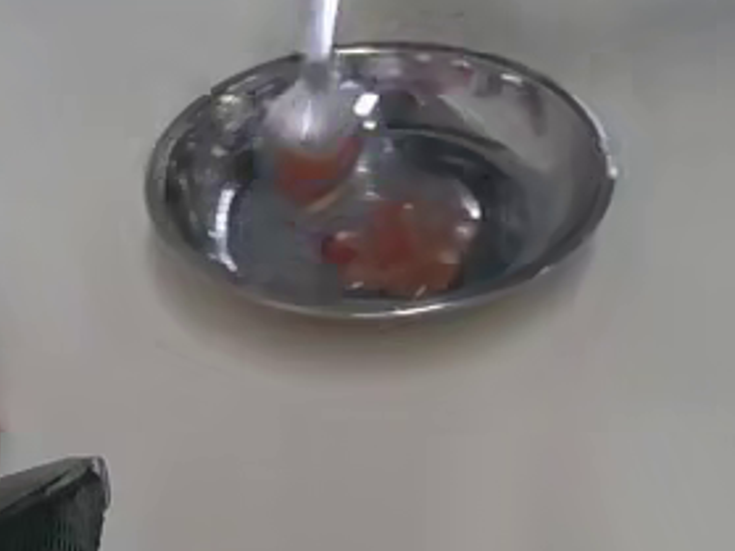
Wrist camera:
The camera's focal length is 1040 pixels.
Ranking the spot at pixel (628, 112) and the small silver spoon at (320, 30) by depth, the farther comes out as the spot at pixel (628, 112).
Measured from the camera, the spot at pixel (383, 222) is 32.5 cm away.
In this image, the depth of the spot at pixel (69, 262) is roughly 32.3 cm.
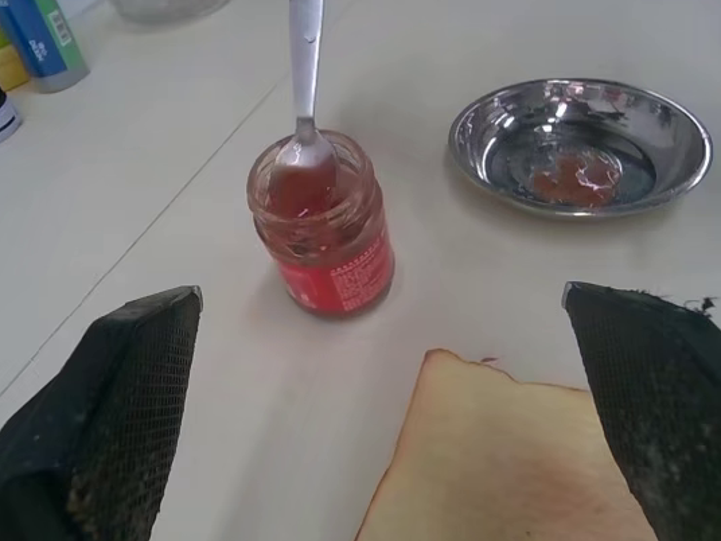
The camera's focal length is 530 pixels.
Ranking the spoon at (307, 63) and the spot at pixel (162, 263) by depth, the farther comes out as the spot at pixel (162, 263).
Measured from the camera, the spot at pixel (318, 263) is 23.5 cm away.
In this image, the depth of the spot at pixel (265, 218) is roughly 23.2 cm.
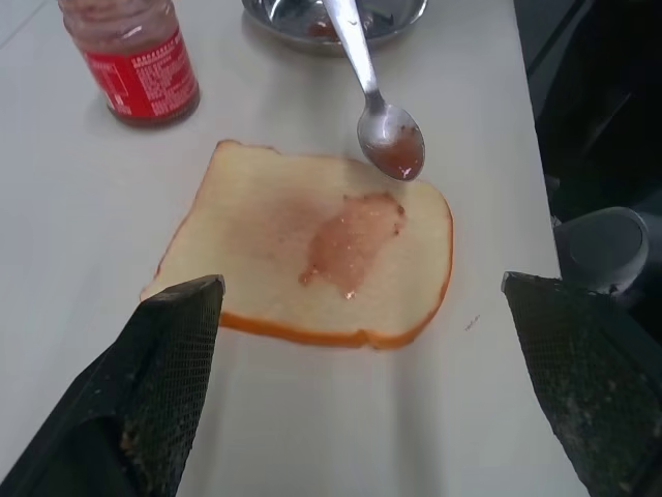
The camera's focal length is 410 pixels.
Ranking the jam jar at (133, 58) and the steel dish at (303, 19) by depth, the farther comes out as the steel dish.
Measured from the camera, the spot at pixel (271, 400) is 16.5 cm away.
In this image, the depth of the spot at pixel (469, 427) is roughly 16.0 cm.
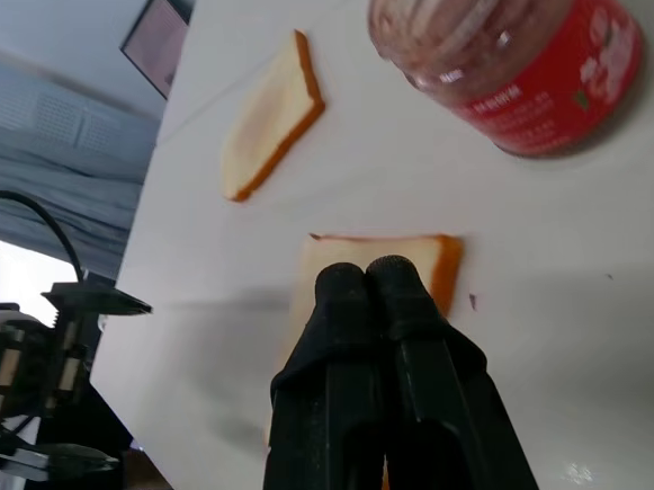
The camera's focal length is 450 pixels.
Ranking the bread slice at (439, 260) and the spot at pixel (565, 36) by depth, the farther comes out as the bread slice at (439, 260).
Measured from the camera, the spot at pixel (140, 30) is 99.5 cm away.
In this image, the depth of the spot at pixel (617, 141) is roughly 15.4 cm.
